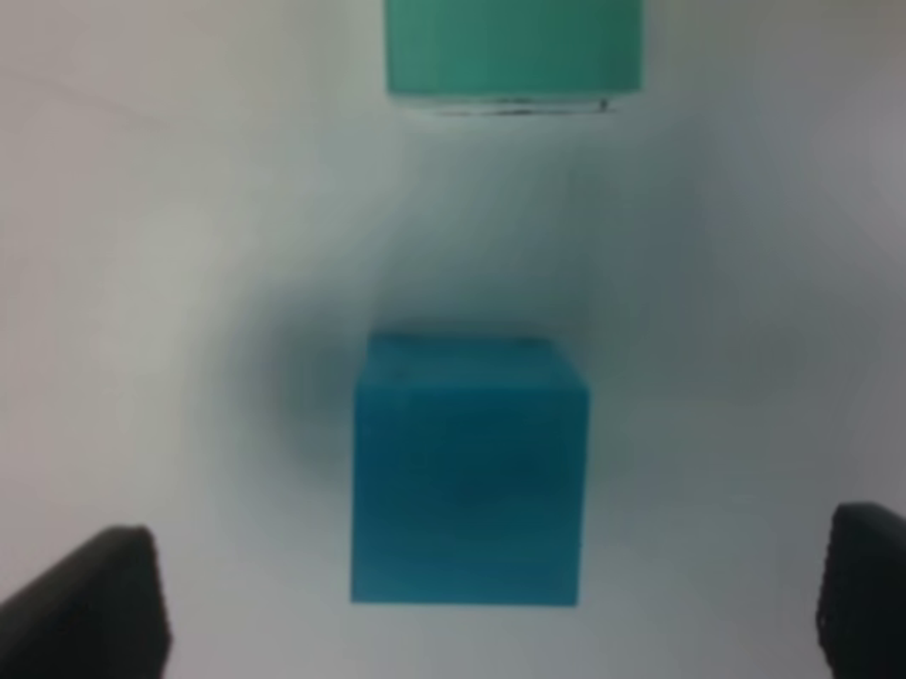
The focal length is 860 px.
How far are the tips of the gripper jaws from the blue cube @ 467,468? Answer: about 2.3 cm
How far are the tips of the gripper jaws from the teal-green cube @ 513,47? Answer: about 7.6 cm
